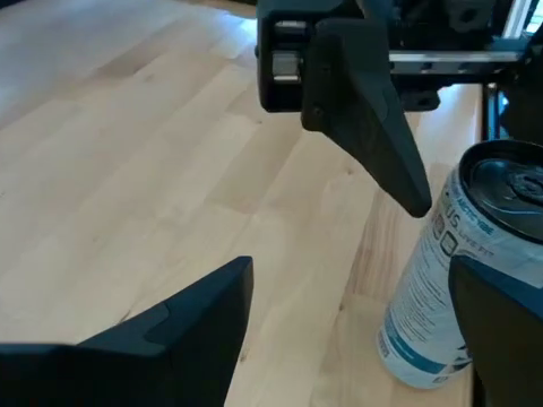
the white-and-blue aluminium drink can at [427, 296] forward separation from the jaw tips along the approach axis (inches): 2.1
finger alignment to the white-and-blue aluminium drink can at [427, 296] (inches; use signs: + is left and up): -1.7, -1.7
